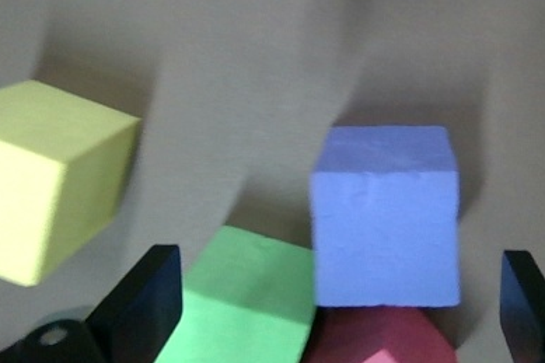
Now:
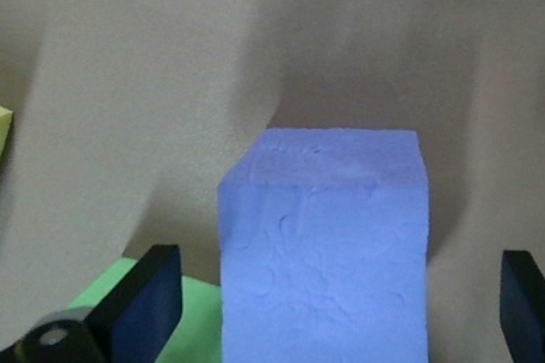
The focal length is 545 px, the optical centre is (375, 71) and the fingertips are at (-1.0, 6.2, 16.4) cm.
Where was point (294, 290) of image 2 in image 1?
[365, 244]
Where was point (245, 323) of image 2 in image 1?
[331, 267]
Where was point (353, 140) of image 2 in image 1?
[400, 136]
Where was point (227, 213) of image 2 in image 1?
[316, 192]
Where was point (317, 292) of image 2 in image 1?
[380, 245]
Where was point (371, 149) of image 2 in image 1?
[414, 142]
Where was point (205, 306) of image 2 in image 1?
[291, 259]
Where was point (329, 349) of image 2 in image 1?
[390, 283]
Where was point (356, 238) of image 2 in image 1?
[407, 207]
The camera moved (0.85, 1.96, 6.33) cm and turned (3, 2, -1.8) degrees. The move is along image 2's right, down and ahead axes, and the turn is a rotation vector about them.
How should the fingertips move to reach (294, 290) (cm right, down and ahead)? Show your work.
In image 1: (365, 244)
Lens distortion: small
With the camera's turn undone = (365, 244) rotated by (-3, -2, 1.8) degrees = (340, 276)
Disparity in x = 340 − 294 = 46 px
Pixels from centre = 340 − 375 = -35 px
Depth = (focal length × move right − pixels from centre × move ahead) / disparity = (545 × 0.85 − (-35) × 6.33) / 46 = (463.25 − (-221.55)) / 46 = 684.8 / 46 = 14.9 cm
Right of the camera = (x − centre x) × depth / focal length = (294 − 375) × 14.9 / 545 = -2.2 cm
Down from the camera = (y − centre y) × depth / focal length = (290 − 71) × 14.9 / 545 = 6.0 cm
Offset = (right, down, depth) − fingertips = (-2.2, 6.0, 14.9) − (-1.0, 6.2, 16.4) = (-1.2, -0.2, -1.5) cm
Between the fingers? yes
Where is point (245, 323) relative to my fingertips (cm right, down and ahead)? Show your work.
In image 1: (331, 267)
Lens distortion: small
With the camera's turn undone = (331, 267) rotated by (-3, -2, 1.8) degrees = (304, 299)
Disparity in x = 304 − 245 = 59 px
Pixels from centre = 304 − 375 = -71 px
Depth = (focal length × move right − pixels from centre × move ahead) / disparity = (545 × 0.85 − (-71) × 6.33) / 59 = (463.25 − (-449.43)) / 59 = 912.68 / 59 = 15.5 cm
Right of the camera = (x − centre x) × depth / focal length = (245 − 375) × 15.5 / 545 = -3.7 cm
Down from the camera = (y − centre y) × depth / focal length = (323 − 71) × 15.5 / 545 = 7.2 cm
Offset = (right, down, depth) − fingertips = (-3.7, 7.2, 15.5) − (-1.0, 6.2, 16.4) = (-2.7, 1.0, -0.9) cm
Between the fingers? maybe
